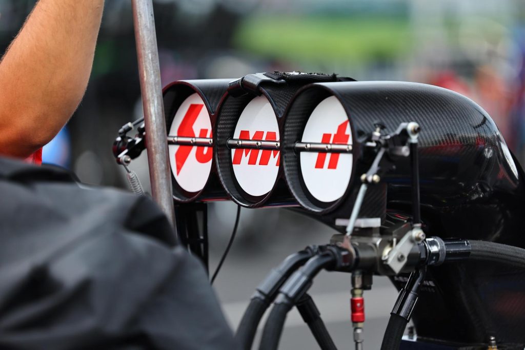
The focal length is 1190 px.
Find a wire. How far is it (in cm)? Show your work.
Position in the image: (228, 245)
Opposite edges: (212, 284), (239, 205)
Apparent size = √((239 − 212)² + (284 − 205)²) = 83 px
Actual size ≈ 15.9 cm
Distance = focal length × actual size / apparent size = 1190 × 15.9 / 83 = 228.0 cm
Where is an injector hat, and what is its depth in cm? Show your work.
Position in the image: (382, 110)
Opposite edges: (283, 136), (515, 167)
Apparent size = √((515 − 283)² + (167 − 136)²) = 234 px
Actual size ≈ 35.7 cm
Distance = focal length × actual size / apparent size = 1190 × 35.7 / 234 = 181.6 cm
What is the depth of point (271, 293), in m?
1.686
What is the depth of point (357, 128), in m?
1.712
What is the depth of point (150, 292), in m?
1.398
